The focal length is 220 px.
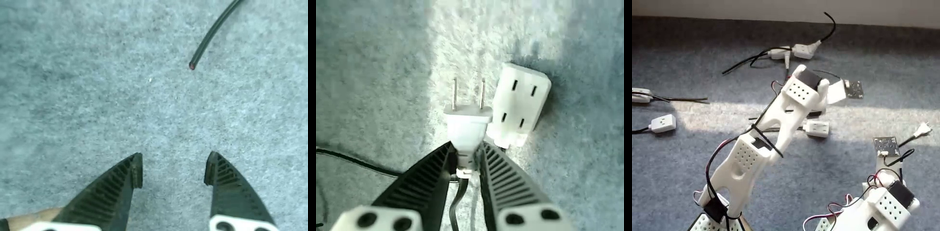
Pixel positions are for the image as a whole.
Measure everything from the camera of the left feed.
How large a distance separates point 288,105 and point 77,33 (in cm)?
13.9

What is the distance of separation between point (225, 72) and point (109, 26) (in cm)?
7.3

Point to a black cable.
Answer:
(214, 32)

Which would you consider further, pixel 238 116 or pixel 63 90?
pixel 238 116

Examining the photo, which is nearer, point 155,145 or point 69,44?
point 69,44

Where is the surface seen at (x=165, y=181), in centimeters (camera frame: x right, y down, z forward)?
(0.4, 4.4, 14.7)

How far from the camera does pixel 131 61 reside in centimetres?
12.4

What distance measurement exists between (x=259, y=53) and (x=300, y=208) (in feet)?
0.42

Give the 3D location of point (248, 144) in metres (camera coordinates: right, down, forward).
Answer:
(0.061, 0.019, 0.150)

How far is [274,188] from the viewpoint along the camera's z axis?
0.533 feet

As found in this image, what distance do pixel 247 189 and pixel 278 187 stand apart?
9.5cm

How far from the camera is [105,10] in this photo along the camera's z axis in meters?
0.12

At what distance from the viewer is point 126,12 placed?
11.8 centimetres

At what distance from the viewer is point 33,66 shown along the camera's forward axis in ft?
0.38

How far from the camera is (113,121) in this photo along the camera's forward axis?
0.13 m

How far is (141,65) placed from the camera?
12.6cm

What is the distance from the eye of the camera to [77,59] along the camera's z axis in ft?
0.39
